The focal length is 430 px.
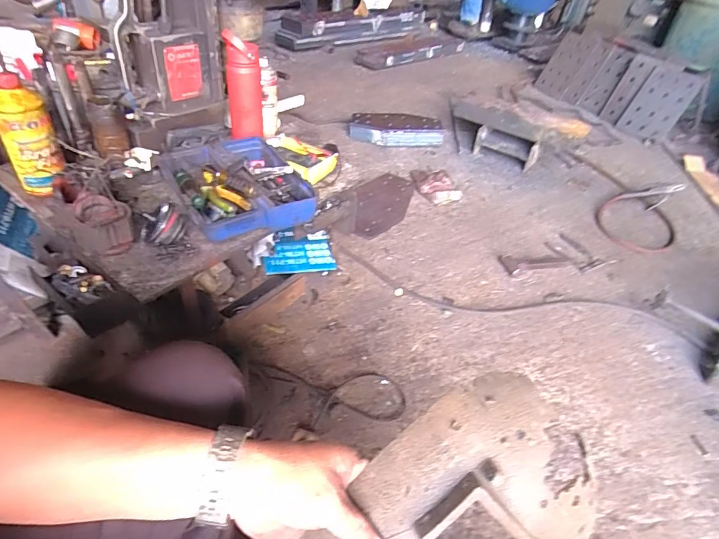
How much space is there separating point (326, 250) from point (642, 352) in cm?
87.5

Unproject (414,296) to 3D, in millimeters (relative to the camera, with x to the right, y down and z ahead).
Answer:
(155, 75, 1215)

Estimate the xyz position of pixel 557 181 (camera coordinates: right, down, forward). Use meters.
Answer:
(0.852, -0.378, 1.870)

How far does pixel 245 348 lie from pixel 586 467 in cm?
78.0

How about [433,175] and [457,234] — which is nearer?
[457,234]

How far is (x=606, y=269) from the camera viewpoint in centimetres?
140.2

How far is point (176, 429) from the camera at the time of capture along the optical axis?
1.125 feet

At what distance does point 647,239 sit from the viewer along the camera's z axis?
5.153 feet

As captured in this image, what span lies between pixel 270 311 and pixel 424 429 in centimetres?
75.3

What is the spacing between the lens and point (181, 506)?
325 millimetres

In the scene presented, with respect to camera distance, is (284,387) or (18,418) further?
(284,387)

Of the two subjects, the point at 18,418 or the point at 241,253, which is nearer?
the point at 18,418

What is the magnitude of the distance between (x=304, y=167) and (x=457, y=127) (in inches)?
51.73

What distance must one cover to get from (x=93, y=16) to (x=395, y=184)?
1101mm

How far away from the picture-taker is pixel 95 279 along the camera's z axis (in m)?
0.73

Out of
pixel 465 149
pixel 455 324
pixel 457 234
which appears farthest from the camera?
pixel 465 149

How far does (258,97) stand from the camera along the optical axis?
1022 mm

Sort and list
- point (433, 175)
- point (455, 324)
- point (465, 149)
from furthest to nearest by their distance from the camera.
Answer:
point (465, 149) → point (433, 175) → point (455, 324)

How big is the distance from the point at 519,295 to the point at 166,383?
3.537 feet

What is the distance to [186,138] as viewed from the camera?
0.91 metres

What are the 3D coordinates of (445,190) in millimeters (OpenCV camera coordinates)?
(326, -299, 1650)

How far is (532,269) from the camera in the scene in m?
1.37

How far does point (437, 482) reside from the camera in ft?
1.11
